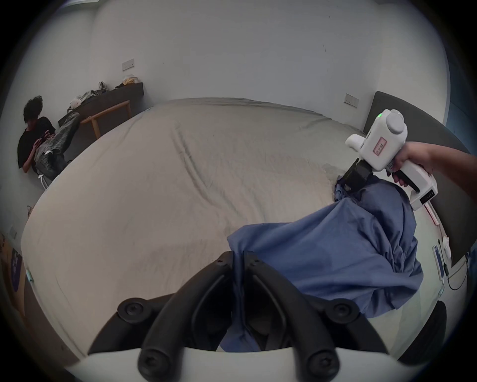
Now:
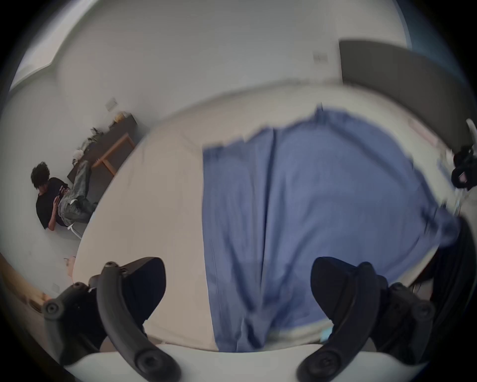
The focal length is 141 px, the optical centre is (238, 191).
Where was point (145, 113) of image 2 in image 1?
[156, 88]
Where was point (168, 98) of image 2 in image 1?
[184, 81]
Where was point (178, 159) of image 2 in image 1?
[155, 150]
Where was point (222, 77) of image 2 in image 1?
[246, 81]
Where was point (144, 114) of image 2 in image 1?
[154, 88]
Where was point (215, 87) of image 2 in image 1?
[235, 88]
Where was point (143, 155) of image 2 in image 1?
[129, 130]
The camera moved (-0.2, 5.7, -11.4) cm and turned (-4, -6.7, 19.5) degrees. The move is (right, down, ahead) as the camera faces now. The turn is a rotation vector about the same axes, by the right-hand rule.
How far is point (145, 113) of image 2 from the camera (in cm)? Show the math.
Same point in image 1: (156, 88)
Lens distortion: too large to triangulate
Estimated depth ≈ 111.4 cm
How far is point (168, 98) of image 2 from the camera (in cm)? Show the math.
Same point in image 1: (184, 81)
Lens distortion: too large to triangulate
Estimated depth ≈ 105.4 cm
